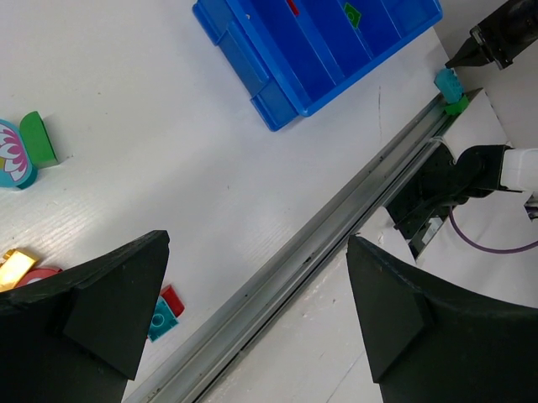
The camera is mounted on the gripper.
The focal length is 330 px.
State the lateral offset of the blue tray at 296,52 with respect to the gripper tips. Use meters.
right: 0.040
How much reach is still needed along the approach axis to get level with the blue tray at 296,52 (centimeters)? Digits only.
36.0
